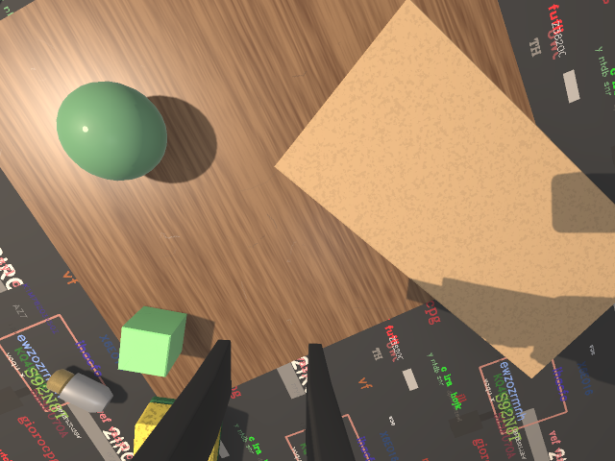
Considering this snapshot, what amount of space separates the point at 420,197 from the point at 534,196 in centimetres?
7.5

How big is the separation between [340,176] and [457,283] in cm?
11.1

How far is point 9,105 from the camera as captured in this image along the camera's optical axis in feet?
0.721

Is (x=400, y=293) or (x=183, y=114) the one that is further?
(x=400, y=293)

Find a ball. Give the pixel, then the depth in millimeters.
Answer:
[111, 131], 173 millimeters

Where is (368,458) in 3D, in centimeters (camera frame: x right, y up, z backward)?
(5.4, -20.1, -28.9)

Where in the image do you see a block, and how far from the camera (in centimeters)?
(152, 341), 22.3 centimeters

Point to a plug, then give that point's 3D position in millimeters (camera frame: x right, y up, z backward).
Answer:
(80, 390), at (-174, -122, -251)

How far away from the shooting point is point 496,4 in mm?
210

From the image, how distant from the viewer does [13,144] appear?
0.225 m

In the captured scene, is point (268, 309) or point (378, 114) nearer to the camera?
point (378, 114)

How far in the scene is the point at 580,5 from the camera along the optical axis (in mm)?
212

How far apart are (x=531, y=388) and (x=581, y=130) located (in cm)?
20.8

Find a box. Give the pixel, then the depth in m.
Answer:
(461, 192), 0.214 m

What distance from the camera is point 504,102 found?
0.662 ft

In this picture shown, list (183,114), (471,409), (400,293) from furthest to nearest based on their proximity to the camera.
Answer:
(471,409), (400,293), (183,114)

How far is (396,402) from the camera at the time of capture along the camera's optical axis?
0.277m

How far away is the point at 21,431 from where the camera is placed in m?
0.278

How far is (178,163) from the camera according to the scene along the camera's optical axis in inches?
9.04

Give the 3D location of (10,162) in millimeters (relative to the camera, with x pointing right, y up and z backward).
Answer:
(-206, 47, -228)

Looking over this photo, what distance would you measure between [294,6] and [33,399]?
36.2cm
